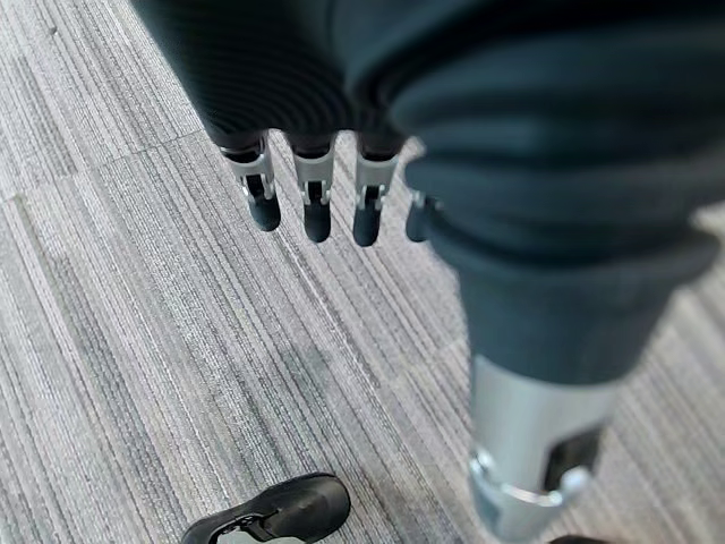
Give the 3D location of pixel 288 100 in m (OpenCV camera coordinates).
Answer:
(-0.018, -0.042, 0.078)

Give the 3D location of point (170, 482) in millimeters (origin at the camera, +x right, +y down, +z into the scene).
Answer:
(-215, 204, 383)

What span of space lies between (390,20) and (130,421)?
1.545ft

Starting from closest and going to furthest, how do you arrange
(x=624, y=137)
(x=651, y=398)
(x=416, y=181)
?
(x=624, y=137), (x=416, y=181), (x=651, y=398)

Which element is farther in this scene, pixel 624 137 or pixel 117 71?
pixel 117 71

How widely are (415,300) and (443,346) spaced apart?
0.068 m

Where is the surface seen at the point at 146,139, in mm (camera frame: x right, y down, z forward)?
(-295, -203, 470)

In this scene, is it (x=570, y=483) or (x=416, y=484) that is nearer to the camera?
(x=570, y=483)

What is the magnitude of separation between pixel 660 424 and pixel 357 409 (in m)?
0.387

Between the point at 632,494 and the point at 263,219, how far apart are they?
0.521 m

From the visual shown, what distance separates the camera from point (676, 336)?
1.596 ft

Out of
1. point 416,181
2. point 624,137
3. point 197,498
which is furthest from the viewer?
point 197,498

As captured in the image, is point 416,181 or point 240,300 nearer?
point 416,181

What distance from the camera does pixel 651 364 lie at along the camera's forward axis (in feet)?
1.539

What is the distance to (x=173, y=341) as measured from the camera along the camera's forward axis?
42.0 cm

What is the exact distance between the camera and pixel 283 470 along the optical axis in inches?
15.81

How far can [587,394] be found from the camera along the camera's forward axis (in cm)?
6.2

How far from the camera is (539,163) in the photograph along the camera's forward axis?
48mm

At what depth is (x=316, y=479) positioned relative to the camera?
394 millimetres

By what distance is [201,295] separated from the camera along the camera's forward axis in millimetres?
435

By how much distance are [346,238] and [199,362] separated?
0.768 feet

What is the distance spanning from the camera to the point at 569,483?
2.97 inches
